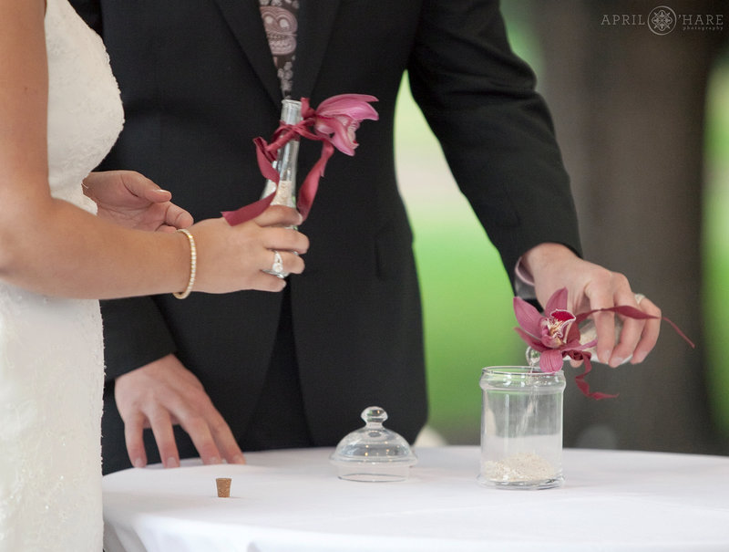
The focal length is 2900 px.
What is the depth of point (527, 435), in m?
3.053
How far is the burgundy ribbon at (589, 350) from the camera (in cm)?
312.6
